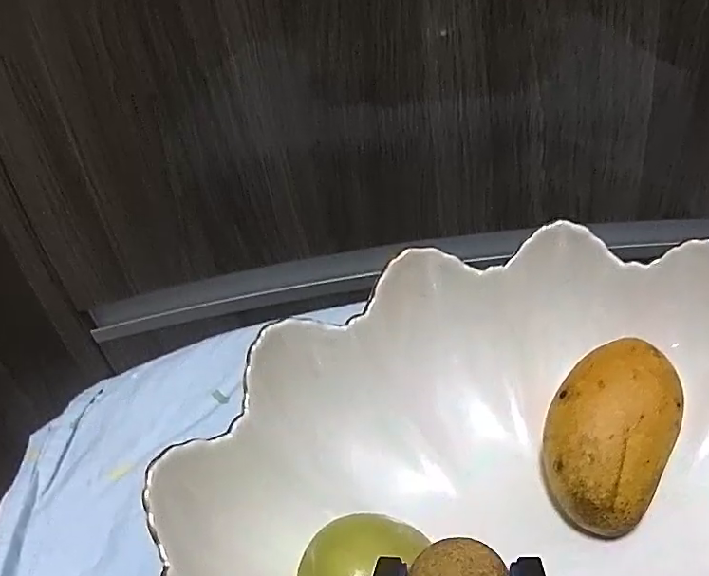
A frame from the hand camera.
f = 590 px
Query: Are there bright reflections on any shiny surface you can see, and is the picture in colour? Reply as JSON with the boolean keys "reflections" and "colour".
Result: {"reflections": true, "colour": true}
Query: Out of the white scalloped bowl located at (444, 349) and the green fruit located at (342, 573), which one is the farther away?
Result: The white scalloped bowl lies farther out.
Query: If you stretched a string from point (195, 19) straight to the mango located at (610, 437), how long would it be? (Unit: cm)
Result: My estimate is 33.7 cm.
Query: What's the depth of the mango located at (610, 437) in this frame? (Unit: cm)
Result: I'd say 17.9 cm.
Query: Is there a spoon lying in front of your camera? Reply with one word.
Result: No
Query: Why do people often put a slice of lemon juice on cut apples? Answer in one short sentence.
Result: Lemon juice slows the browning of the cut apple.
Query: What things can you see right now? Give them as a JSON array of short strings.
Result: ["white scalloped bowl", "yellow-orange fruit with dark specks", "smooth green round fruit", "brown speckled rounded object", "light blue cloth", "dark wood-grain panel", "black gripper tips"]
